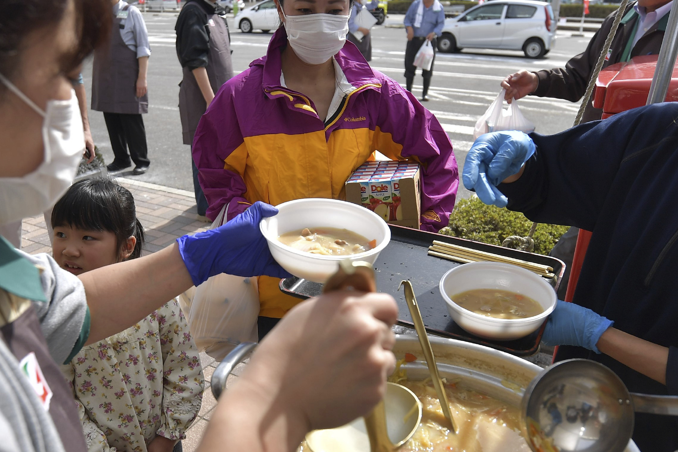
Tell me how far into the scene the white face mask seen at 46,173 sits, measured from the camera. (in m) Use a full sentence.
The white face mask seen at 46,173 sits 0.522m from the camera.
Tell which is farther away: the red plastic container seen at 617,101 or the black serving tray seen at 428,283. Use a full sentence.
Of the red plastic container seen at 617,101 and the black serving tray seen at 428,283, the one farther from the camera is the red plastic container.
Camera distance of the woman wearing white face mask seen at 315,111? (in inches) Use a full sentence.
The woman wearing white face mask seen at 315,111 sits 46.7in from the camera.
